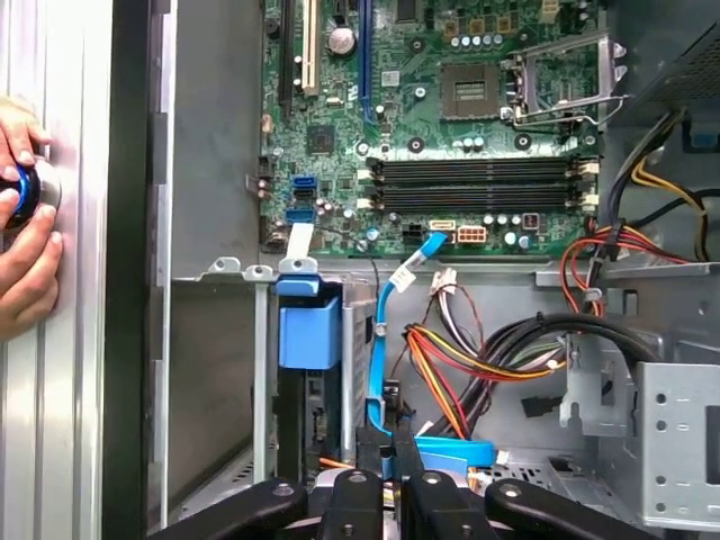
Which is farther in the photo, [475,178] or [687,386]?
[475,178]

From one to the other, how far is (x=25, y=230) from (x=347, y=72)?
0.300m

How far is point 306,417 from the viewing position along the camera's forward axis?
19.8 centimetres

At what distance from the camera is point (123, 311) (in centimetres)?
19.2

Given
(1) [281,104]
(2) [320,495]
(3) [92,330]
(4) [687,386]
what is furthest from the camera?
(3) [92,330]

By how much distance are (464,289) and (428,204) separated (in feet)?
0.223

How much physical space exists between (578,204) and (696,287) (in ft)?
0.395

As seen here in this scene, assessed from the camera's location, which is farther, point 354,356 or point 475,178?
point 475,178

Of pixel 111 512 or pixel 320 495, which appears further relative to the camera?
pixel 111 512

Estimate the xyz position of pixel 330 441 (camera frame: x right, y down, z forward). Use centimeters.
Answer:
(-1.3, 7.4, 19.9)

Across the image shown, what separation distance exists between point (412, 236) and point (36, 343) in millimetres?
352

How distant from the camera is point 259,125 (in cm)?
35.2

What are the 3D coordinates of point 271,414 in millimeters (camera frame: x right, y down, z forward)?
(-40, 63, 203)

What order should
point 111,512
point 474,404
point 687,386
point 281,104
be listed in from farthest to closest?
point 281,104, point 474,404, point 111,512, point 687,386

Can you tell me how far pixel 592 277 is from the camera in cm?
29.1

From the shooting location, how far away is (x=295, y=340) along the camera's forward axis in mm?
195

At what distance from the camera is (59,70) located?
0.398 metres

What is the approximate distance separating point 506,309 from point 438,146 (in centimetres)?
13.0

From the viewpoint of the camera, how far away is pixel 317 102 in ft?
1.123

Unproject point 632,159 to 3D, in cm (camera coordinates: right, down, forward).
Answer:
(18.0, -7.7, 29.1)

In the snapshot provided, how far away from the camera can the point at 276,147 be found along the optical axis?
34.6cm

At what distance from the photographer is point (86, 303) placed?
39.3cm

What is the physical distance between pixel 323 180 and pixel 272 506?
0.898ft
